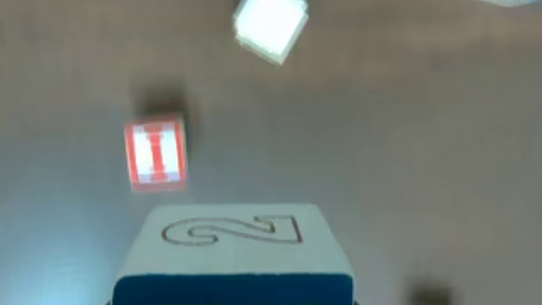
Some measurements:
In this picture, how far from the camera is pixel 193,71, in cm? 31.4 cm
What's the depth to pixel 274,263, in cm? 7.4 cm
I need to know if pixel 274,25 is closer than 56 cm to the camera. Yes
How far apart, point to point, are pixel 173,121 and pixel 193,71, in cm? 3.2 cm
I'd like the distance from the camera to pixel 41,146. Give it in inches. 12.3 in
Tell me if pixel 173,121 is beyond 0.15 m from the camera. Yes
